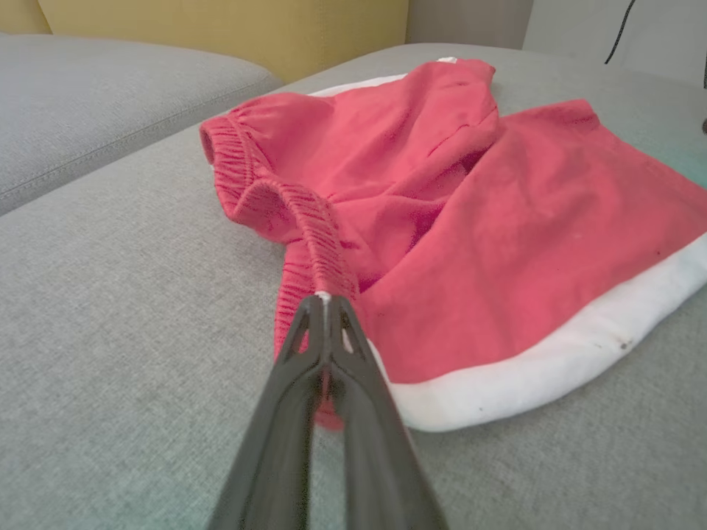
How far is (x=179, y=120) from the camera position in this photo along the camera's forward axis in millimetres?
479

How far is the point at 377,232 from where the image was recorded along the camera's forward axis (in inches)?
6.21

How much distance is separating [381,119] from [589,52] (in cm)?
88.3

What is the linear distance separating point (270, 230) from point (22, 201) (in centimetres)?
36.7

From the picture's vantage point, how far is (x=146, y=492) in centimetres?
10.1

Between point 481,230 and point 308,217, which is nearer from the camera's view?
point 308,217

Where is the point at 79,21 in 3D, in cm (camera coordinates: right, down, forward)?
(-76.6, -68.8, 94.6)

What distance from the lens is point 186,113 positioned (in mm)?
487

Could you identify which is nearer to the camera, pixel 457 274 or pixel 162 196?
pixel 457 274

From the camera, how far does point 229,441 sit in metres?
0.113

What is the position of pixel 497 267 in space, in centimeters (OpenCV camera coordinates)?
(6.2, 0.1, 15.9)

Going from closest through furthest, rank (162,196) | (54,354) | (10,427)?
(10,427), (54,354), (162,196)

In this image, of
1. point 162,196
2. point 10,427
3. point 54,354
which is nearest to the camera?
point 10,427

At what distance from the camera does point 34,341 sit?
139 millimetres

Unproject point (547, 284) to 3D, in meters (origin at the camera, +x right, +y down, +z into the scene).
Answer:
(0.084, 0.009, 0.161)

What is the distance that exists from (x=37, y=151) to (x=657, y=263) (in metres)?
0.553

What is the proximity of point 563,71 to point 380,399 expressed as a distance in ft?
1.570

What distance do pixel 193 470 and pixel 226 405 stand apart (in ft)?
0.073

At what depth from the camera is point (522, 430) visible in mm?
123

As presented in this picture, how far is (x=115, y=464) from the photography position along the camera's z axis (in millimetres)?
105

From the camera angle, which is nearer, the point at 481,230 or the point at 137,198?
the point at 481,230

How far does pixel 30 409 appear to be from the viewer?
0.117 metres
